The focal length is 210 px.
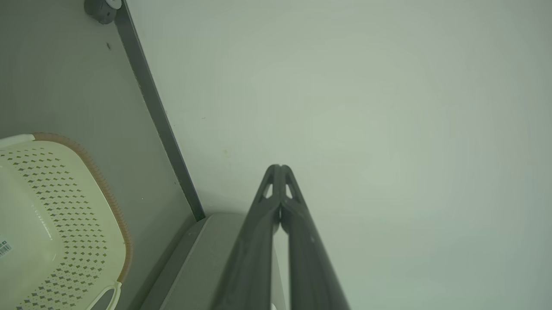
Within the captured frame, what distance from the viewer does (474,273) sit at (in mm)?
765

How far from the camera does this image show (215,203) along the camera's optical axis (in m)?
0.782

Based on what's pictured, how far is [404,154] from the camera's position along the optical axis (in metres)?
0.607

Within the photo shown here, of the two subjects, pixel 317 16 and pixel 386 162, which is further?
pixel 386 162

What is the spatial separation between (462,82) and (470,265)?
70.3cm

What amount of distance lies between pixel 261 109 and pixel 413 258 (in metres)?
0.799

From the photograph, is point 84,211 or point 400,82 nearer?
point 84,211

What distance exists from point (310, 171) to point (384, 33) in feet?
1.344

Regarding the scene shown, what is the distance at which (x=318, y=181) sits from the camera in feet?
2.263

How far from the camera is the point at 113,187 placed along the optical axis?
51.3cm

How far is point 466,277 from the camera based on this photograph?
79.0cm

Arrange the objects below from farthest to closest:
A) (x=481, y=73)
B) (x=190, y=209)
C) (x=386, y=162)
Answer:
(x=190, y=209) > (x=386, y=162) > (x=481, y=73)

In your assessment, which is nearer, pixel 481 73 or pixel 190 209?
pixel 481 73

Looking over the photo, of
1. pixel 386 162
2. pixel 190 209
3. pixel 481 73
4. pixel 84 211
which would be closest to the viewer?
pixel 84 211

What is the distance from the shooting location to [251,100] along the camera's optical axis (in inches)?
22.75

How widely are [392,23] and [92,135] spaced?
0.738 m

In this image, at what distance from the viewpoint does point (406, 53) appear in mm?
481

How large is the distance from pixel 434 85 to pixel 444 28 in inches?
4.93

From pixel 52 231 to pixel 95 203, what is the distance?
127mm

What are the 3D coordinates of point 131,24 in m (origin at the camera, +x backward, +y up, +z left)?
(-0.501, 0.358, 0.372)

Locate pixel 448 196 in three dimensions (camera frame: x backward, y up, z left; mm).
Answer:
(-653, -104, -550)

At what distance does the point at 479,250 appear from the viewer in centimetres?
70.9

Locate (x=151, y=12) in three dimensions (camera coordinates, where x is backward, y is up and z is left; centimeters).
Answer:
(-48.5, 37.4, 31.1)
